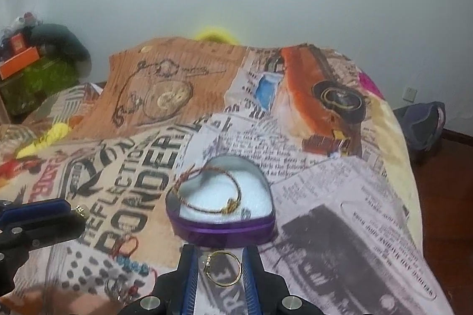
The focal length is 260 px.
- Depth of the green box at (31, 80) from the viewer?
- About 115.4 cm
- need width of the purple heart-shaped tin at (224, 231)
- About 9.5 cm
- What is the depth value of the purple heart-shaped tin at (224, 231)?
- About 21.1 cm
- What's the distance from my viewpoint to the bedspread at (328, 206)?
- About 23.9 cm
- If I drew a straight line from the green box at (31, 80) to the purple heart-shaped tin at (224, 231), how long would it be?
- About 159.9 cm
